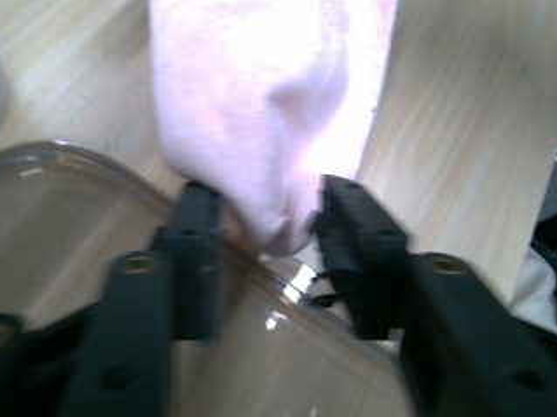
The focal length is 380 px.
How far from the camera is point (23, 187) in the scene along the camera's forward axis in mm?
115

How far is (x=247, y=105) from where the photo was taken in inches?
3.53

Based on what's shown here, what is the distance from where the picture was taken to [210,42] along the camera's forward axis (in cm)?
8.9

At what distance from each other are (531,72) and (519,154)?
5.6 cm

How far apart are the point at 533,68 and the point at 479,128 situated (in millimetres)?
62

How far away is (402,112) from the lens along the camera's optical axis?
18.0 cm

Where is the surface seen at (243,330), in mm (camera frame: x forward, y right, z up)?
(129, -12, -42)

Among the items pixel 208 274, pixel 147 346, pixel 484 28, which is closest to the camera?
pixel 147 346

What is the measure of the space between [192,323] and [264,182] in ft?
0.121

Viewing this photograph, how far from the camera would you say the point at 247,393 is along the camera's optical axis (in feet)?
0.406

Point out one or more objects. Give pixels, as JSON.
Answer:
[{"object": "clear lid", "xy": [6, 260]}]

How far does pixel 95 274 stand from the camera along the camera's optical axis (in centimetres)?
11.7

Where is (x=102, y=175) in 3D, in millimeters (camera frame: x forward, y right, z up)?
(126, -61, 11)

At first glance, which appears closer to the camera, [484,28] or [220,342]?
[220,342]

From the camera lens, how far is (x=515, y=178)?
19.2cm

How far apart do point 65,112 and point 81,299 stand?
2.59 inches

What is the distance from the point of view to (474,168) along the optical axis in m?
0.185

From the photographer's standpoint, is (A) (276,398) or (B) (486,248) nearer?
(A) (276,398)
